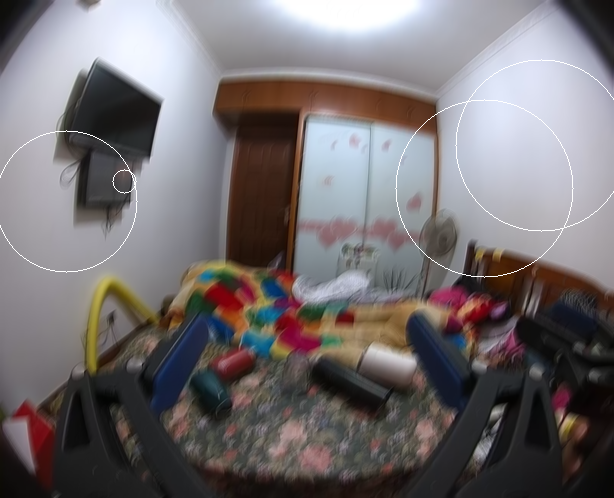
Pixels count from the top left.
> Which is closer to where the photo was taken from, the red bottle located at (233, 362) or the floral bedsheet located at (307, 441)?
the floral bedsheet
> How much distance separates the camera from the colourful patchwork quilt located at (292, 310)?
102.0cm
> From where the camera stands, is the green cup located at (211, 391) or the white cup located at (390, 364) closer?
the green cup
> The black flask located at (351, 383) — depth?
43.4cm
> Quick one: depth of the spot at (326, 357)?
51.6cm
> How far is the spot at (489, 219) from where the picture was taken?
139.2cm
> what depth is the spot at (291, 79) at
212.3cm
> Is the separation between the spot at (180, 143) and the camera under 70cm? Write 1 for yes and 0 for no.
0
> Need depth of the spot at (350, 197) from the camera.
233.3cm
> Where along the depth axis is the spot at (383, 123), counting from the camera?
217.0cm
